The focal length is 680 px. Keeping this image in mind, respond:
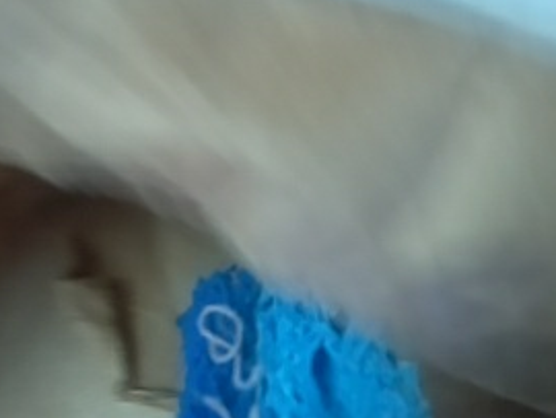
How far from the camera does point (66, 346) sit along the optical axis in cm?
16.4

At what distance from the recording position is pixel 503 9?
0.167 metres

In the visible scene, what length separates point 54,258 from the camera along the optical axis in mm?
168

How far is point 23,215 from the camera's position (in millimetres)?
169

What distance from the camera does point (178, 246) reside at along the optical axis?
0.528ft

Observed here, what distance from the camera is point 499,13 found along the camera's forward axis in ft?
0.546

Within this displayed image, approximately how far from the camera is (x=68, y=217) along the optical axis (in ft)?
0.546

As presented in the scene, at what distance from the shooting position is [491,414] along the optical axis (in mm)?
148
